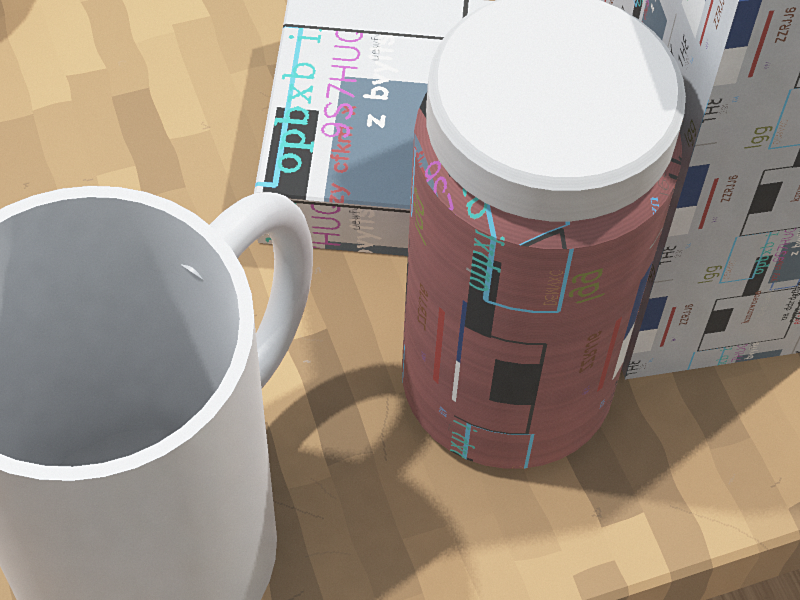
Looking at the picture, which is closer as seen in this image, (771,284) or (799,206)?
(799,206)

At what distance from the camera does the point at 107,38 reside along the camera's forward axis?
514 mm

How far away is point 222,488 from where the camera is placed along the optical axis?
1.109 ft

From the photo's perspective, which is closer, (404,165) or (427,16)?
(404,165)

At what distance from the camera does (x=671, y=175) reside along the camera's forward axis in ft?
1.133

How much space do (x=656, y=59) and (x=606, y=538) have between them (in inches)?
5.68

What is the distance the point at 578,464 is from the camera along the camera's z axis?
43.4 centimetres

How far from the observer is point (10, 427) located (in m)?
0.389

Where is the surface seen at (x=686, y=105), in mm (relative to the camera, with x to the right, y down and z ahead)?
(66, -45, 358)

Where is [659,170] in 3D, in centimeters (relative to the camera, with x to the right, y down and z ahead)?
(5.6, -2.8, 33.3)

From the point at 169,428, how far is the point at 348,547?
0.198 ft

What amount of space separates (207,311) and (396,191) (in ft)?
0.341

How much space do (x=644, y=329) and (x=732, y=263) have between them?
1.33 inches

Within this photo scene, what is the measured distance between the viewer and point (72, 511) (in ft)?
1.034

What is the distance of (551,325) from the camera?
362 mm

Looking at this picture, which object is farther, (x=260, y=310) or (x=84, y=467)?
(x=260, y=310)

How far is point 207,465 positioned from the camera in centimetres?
32.4

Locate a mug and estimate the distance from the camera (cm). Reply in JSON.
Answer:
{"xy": [129, 375], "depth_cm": 40.6}
